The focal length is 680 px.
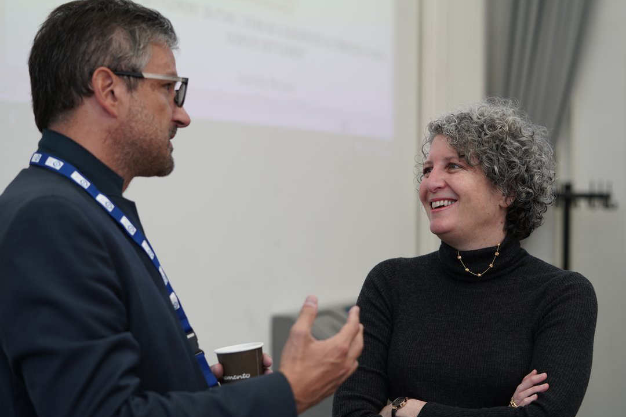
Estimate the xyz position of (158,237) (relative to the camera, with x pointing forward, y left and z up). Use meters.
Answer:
(2.92, 0.67, -0.13)

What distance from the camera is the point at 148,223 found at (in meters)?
2.89

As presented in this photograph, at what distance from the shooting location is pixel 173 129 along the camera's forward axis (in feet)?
4.42

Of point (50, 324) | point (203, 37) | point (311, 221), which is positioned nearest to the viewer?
point (50, 324)

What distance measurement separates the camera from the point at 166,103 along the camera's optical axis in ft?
4.27

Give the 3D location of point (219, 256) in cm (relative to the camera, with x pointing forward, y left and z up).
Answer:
(319, 44, -23)

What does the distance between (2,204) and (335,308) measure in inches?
107

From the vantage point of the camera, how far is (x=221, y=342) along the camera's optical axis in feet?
10.4

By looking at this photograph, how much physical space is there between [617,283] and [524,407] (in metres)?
3.24

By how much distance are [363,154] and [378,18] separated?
2.71 ft

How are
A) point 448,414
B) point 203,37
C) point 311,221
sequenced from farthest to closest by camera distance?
1. point 311,221
2. point 203,37
3. point 448,414

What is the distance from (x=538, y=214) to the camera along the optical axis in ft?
6.05

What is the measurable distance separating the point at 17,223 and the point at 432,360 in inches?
41.3

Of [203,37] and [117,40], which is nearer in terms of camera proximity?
[117,40]

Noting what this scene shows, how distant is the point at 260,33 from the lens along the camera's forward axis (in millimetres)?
3325

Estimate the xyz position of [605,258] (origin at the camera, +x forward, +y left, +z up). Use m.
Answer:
(4.45, -1.92, -0.33)

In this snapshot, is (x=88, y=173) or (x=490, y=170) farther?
(x=490, y=170)

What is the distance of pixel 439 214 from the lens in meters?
1.79

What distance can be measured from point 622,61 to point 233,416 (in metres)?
4.15

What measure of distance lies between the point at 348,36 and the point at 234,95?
0.94 metres

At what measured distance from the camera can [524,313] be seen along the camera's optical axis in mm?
1660

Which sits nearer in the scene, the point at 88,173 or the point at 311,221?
the point at 88,173

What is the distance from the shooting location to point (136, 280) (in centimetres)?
111
